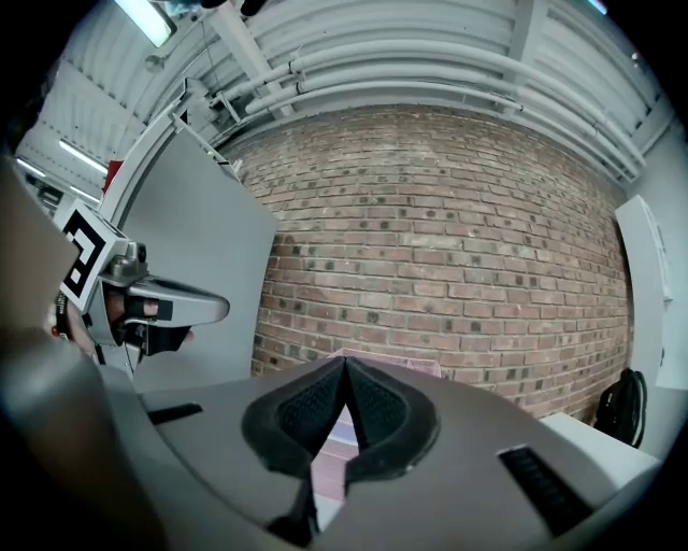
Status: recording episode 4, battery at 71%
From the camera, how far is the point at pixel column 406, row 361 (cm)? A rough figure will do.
49 cm
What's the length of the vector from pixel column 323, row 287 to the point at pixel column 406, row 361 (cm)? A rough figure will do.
40 cm
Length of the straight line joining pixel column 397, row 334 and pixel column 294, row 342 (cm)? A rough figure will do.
39 cm
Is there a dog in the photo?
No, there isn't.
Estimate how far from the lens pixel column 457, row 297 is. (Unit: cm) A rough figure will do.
49 cm
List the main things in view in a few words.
Brick wall, white pipes, ceiling lights, grippers, black bag, grey panel
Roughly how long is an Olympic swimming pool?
An Olympic swimming pool is 50 metres long.
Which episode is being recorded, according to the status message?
Episode 4 is being recorded.
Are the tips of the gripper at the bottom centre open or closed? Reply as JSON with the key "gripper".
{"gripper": "closed"}
